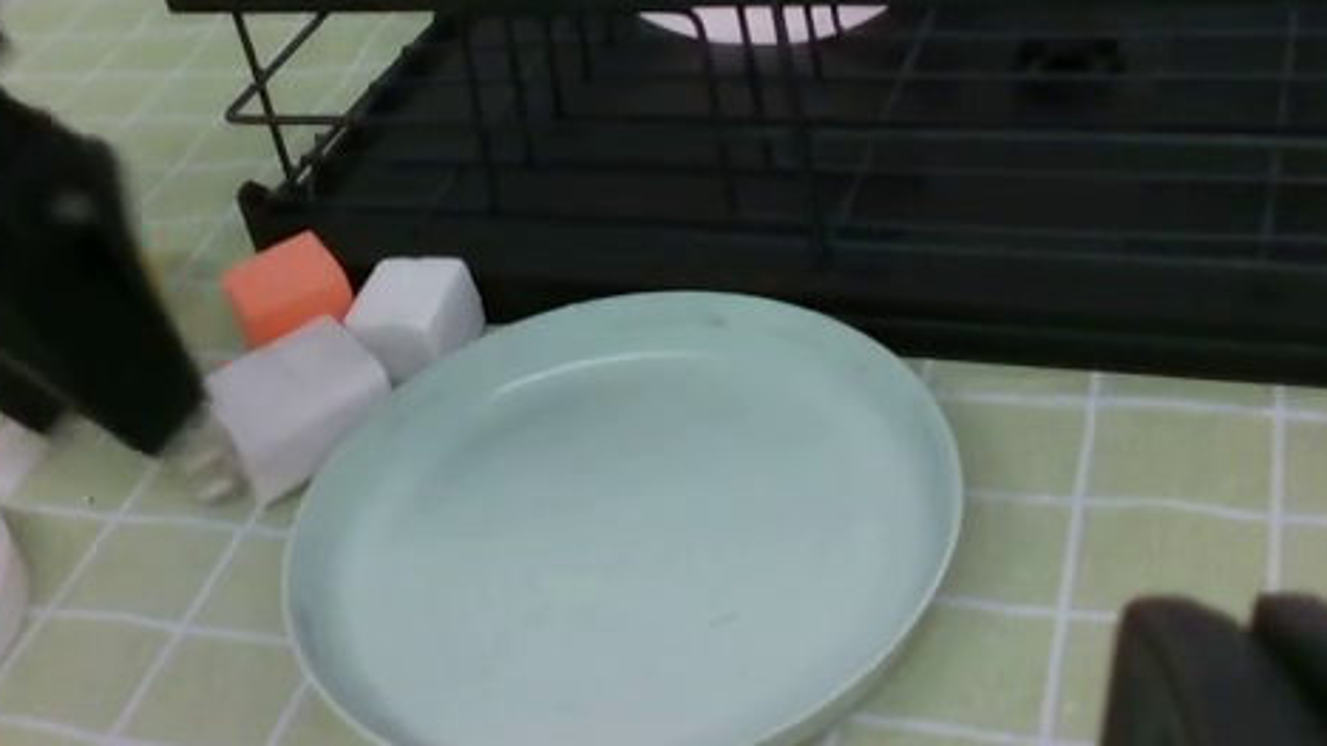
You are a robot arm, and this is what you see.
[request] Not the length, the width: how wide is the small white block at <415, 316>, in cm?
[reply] Roughly 4.3 cm.
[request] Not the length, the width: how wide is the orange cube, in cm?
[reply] Roughly 3.7 cm.
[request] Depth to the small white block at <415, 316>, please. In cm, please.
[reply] 54.7 cm, roughly.
